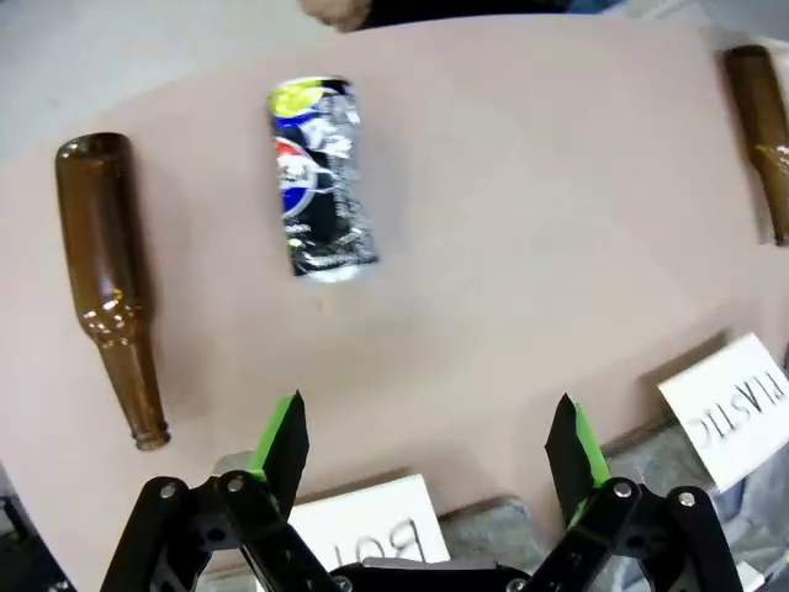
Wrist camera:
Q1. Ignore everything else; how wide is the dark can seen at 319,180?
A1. 0.047 m

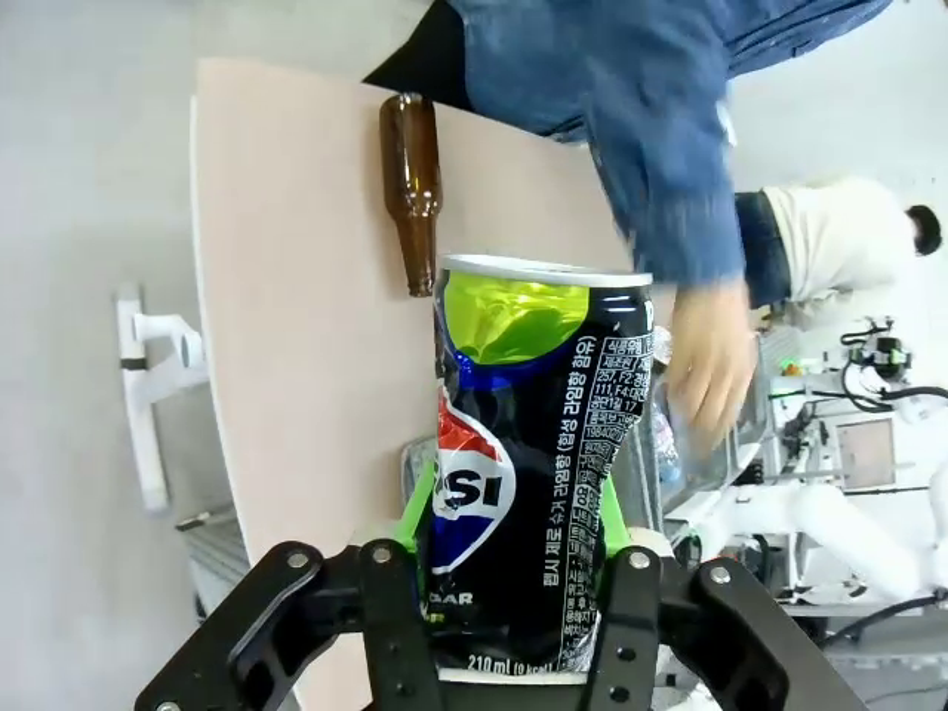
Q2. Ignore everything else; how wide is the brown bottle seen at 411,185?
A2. 0.055 m

